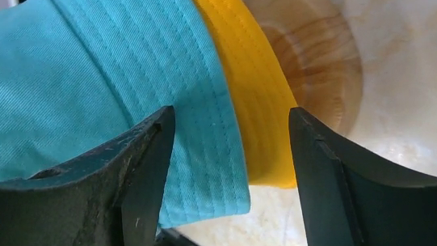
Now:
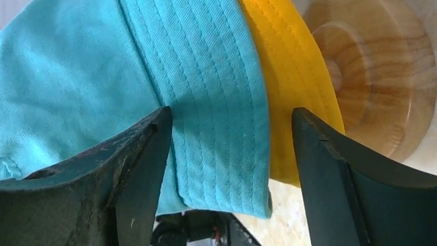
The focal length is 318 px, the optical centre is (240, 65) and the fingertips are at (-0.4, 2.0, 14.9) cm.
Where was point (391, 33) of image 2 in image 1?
[311, 18]
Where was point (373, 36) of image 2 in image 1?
[297, 25]
